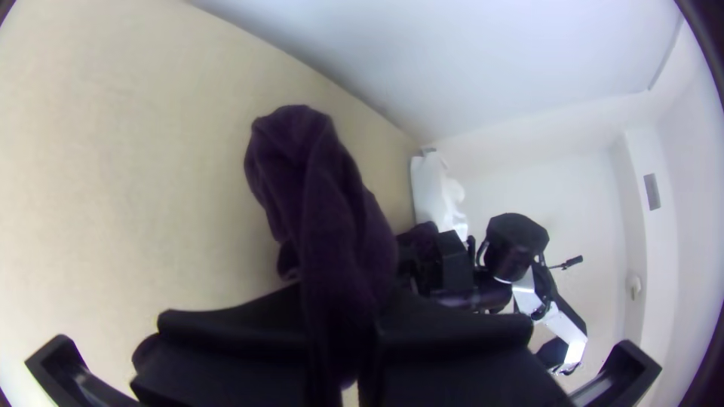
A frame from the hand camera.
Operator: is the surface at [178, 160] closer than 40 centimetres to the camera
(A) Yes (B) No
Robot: (A) Yes
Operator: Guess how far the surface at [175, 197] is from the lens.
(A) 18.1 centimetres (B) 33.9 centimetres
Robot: (A) 18.1 centimetres
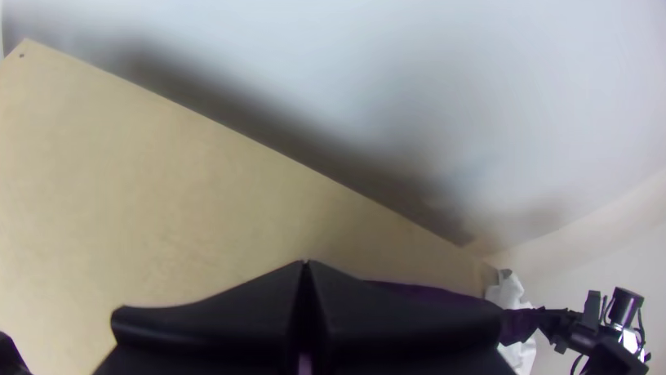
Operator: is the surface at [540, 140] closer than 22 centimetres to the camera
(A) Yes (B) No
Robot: (B) No
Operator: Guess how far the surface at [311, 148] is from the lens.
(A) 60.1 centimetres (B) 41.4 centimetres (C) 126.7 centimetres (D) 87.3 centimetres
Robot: (A) 60.1 centimetres
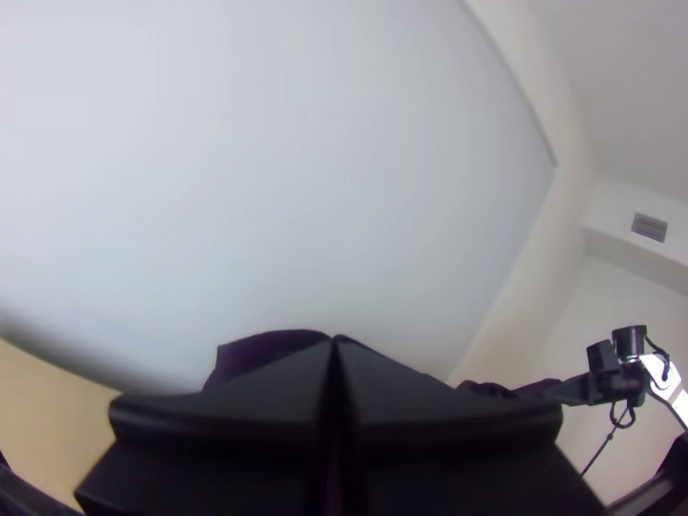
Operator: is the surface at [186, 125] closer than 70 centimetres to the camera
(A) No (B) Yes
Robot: (B) Yes
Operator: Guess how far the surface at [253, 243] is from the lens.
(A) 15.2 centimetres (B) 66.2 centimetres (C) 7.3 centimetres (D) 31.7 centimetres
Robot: (B) 66.2 centimetres
